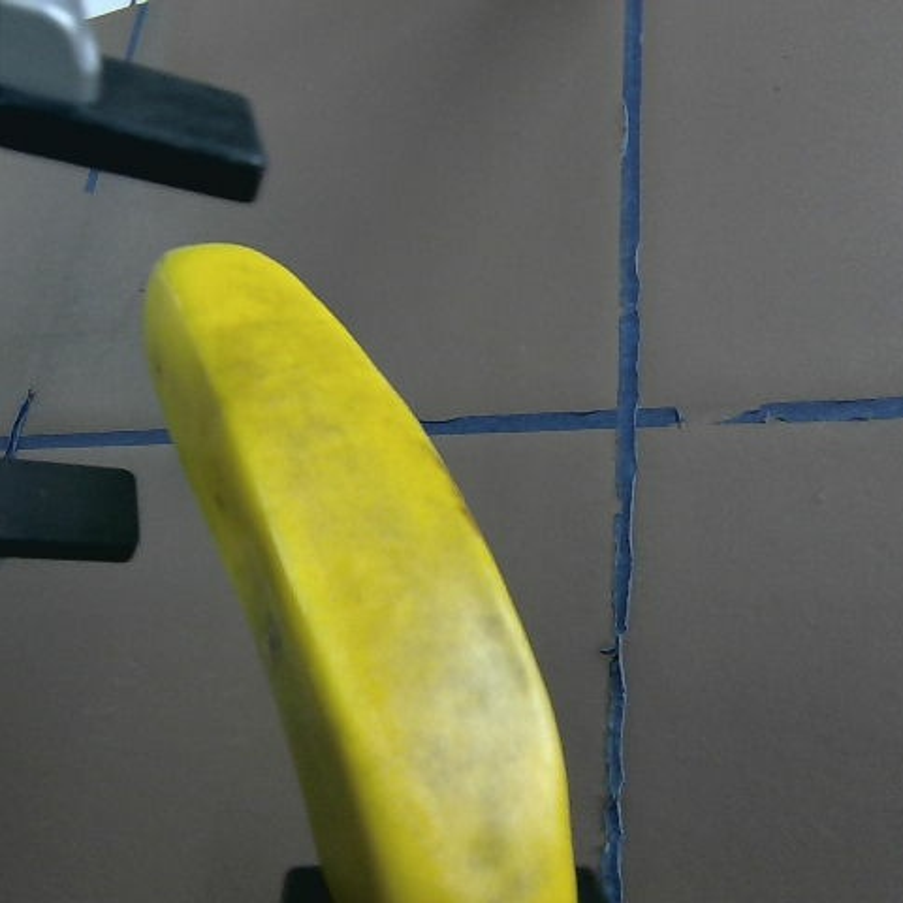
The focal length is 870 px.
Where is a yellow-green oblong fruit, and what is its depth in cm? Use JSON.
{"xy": [420, 723], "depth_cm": 11.3}
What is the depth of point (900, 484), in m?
0.361
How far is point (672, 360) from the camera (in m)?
0.421
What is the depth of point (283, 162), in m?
0.586
